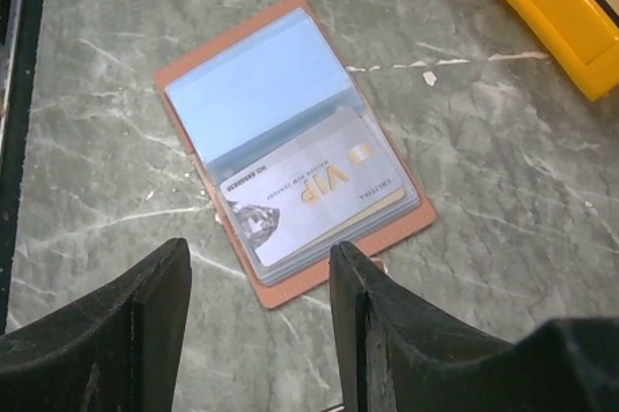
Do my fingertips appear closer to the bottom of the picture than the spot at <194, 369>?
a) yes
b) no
b) no
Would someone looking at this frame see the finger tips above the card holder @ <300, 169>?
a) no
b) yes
a) no
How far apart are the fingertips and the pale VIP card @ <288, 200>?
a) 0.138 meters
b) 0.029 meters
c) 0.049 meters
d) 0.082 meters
a) 0.138 meters
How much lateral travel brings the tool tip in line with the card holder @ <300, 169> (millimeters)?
Right by 14 millimeters
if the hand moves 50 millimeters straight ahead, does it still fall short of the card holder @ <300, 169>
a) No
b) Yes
b) Yes
